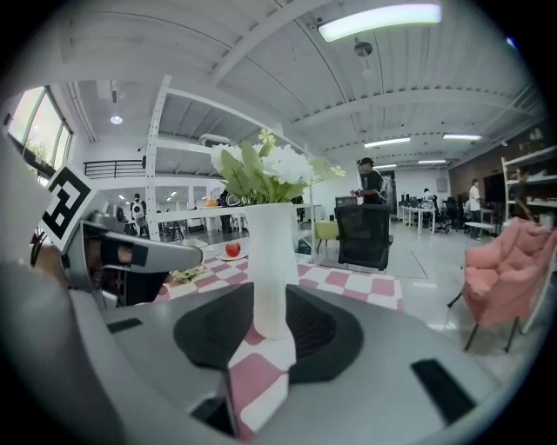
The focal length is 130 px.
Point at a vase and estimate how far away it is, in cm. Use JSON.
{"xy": [271, 268], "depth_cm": 18.5}
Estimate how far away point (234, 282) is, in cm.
41.5
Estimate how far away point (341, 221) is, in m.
1.154
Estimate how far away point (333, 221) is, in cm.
258.4
